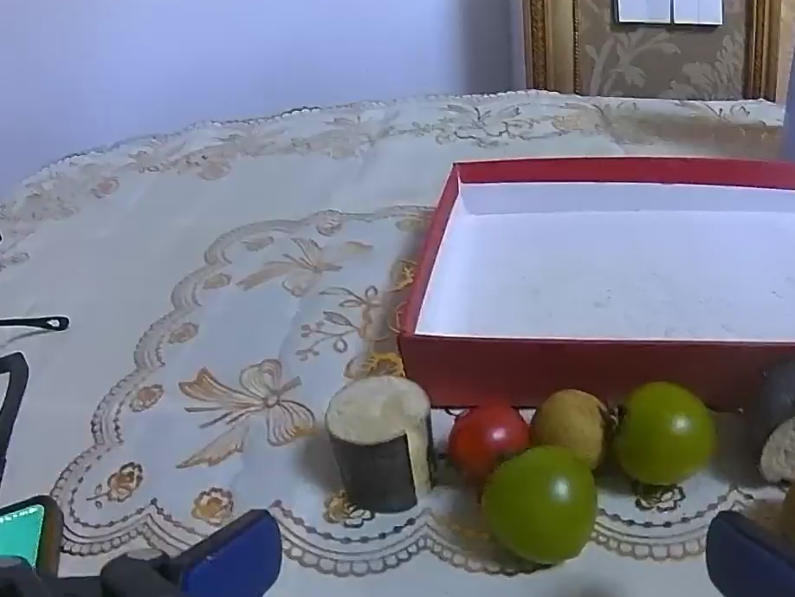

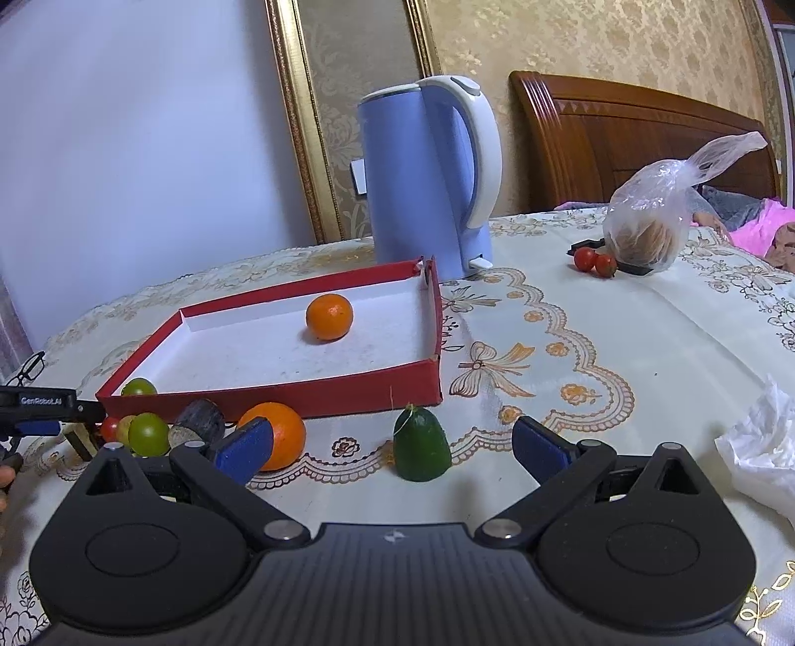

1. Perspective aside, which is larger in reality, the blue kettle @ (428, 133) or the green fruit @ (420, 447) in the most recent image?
blue kettle
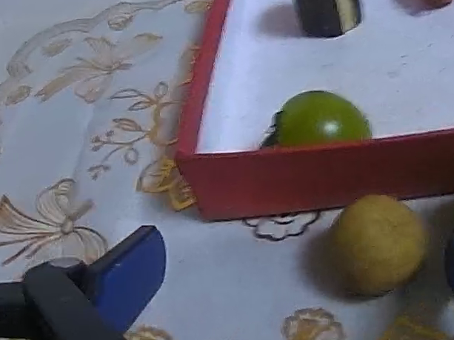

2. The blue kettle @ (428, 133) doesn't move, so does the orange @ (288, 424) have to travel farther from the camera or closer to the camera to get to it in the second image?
farther
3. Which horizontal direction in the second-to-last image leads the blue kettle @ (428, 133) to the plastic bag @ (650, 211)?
right
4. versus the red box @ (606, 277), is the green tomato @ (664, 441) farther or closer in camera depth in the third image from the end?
closer
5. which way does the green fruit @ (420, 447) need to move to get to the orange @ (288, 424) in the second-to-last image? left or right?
left
